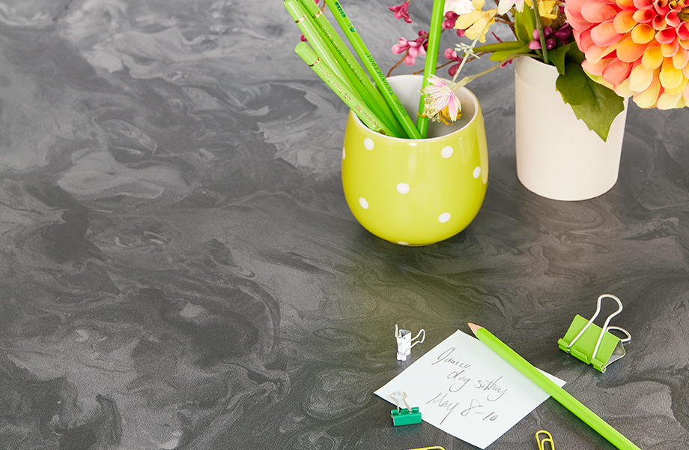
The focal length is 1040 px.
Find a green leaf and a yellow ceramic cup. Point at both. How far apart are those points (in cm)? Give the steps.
Green leaf: at (589, 99), depth ≈ 62.6 cm
Yellow ceramic cup: at (417, 172), depth ≈ 63.9 cm
Difference across the image ≈ 11.2 cm
Depth difference = 63.9 - 62.6 = 1.3 cm
Distance = √(difference across the image² + depth difference²) = √(11.2² + 1.3²) = 11.3 cm
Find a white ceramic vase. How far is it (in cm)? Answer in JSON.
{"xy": [559, 140], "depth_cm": 69.1}
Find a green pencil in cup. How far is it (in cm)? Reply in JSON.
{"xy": [341, 89], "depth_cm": 61.3}
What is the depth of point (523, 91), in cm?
69.0
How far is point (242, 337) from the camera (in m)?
0.636
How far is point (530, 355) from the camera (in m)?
0.611
